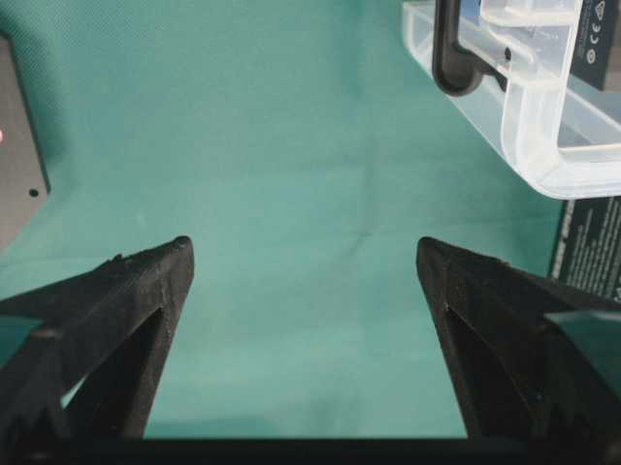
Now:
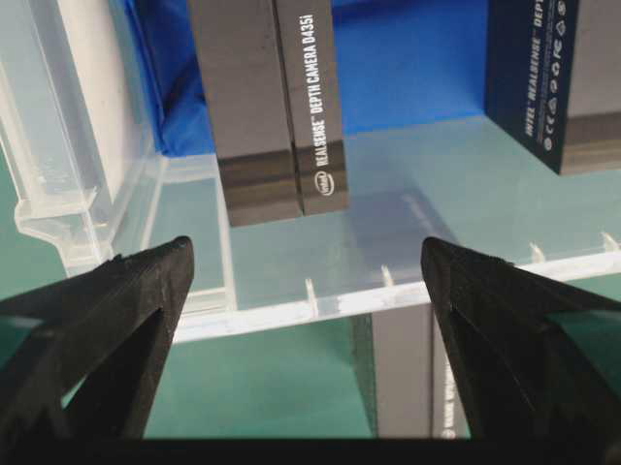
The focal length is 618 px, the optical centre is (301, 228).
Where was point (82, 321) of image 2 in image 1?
on the gripper
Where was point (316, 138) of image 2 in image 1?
out of view
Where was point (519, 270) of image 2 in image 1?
on the gripper
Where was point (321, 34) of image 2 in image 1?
out of view
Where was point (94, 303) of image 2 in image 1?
on the gripper
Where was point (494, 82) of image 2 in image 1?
out of view
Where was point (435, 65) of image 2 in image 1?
out of view
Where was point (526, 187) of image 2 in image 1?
out of view
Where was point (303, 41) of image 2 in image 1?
out of view
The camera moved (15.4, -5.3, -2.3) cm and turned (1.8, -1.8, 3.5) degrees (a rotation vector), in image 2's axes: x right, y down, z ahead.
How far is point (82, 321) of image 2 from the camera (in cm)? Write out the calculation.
In image 1: it moves with the camera, so can't triangulate
Depth by eye ≈ 10.3 cm
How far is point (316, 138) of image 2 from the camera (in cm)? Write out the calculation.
In image 1: out of view, so can't triangulate
Depth by eye ≈ 25.1 cm
